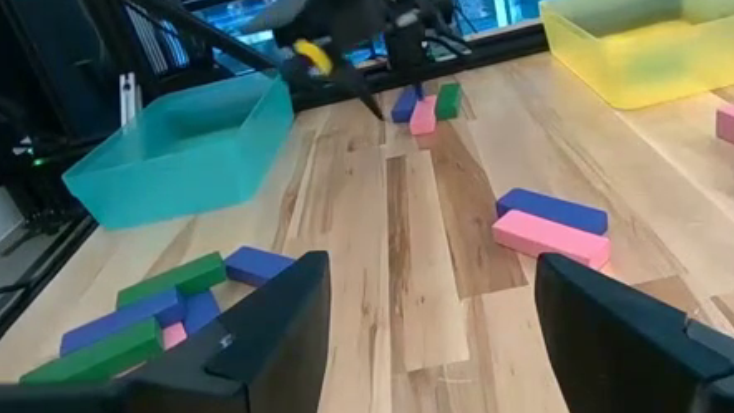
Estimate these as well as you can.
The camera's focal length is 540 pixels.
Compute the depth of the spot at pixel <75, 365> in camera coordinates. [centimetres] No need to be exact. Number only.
33
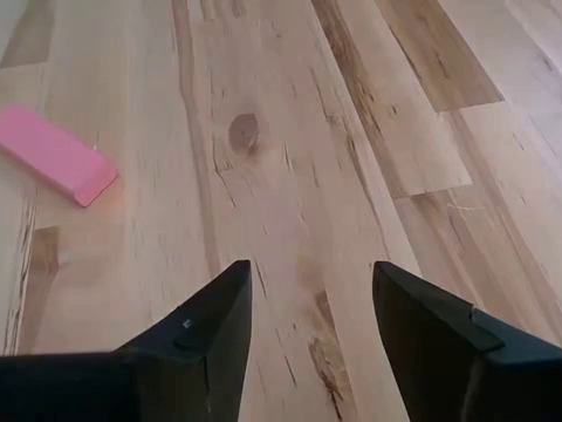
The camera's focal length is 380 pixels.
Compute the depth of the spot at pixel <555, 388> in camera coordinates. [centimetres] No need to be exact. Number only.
5
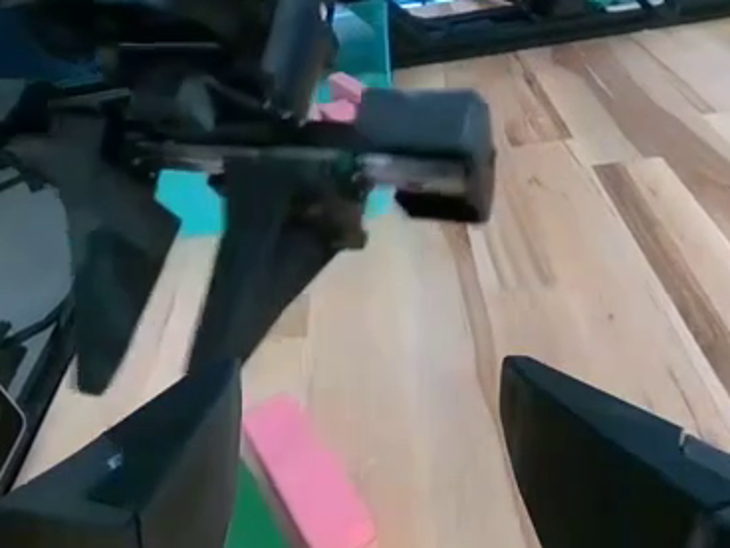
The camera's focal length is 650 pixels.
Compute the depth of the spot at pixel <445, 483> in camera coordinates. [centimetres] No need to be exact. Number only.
26
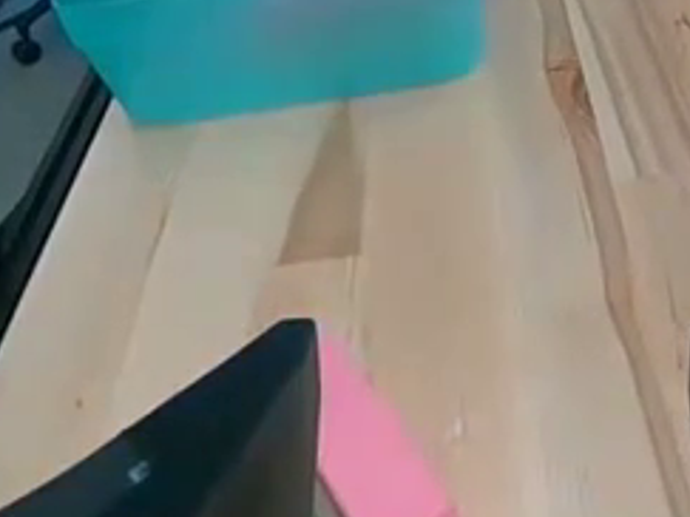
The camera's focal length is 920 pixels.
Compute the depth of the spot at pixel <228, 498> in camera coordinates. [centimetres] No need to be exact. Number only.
7
